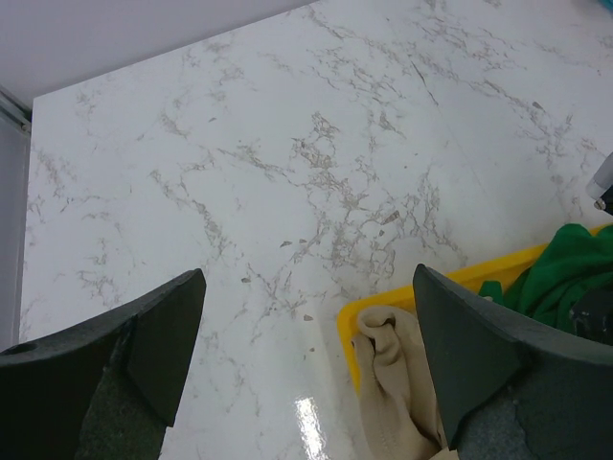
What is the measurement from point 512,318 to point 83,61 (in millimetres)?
710

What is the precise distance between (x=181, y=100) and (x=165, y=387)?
53.7cm

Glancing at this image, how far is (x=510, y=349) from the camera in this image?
7.7 centimetres

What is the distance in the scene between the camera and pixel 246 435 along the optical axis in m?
0.370

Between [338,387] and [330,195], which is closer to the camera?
[338,387]

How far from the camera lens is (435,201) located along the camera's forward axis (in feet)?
1.429

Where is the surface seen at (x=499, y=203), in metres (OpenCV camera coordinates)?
(0.212, -0.032, 0.422)

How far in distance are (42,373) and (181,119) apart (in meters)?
0.542

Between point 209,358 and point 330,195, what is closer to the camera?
point 209,358

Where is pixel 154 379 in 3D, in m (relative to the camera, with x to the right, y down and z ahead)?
(-0.043, 0.040, 0.102)

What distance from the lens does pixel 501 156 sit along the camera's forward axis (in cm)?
44.4

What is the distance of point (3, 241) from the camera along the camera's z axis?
527 millimetres

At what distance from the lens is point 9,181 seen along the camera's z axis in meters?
0.572

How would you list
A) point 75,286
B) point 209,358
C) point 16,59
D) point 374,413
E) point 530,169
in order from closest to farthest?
point 374,413
point 209,358
point 530,169
point 75,286
point 16,59

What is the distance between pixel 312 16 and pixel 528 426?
2.106 feet

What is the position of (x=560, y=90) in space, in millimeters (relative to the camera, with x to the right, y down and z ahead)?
(313, -178, 468)

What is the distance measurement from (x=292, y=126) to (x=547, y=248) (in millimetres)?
335

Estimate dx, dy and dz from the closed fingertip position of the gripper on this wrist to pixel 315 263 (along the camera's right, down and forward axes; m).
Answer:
(0.006, 0.017, 0.280)

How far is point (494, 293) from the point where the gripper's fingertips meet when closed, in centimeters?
23.3

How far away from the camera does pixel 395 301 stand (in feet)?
1.107

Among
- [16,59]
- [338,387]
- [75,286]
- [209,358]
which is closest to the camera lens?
[338,387]

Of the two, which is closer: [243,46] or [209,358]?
[209,358]

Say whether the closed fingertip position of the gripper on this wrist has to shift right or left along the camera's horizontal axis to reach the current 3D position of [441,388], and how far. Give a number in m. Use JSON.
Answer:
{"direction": "right", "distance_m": 0.043}

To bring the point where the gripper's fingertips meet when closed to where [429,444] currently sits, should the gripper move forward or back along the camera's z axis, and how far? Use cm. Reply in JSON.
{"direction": "forward", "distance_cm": 11.6}

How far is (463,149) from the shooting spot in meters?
0.457

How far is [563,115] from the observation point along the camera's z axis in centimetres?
45.4

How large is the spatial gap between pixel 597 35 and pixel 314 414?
590 millimetres
